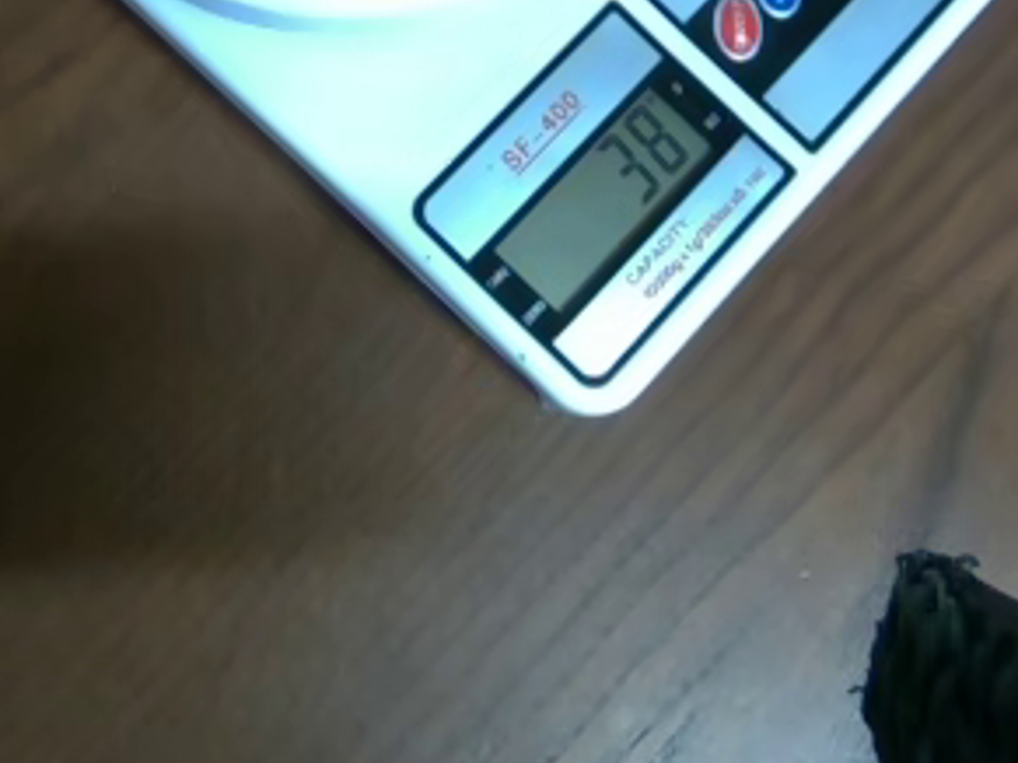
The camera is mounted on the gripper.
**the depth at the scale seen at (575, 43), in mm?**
252 millimeters

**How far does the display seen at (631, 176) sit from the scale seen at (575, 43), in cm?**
3.2 centimeters

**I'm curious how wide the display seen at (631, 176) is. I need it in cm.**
2.0 centimeters

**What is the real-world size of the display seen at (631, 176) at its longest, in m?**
0.051 meters

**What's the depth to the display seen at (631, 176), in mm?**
246 millimeters

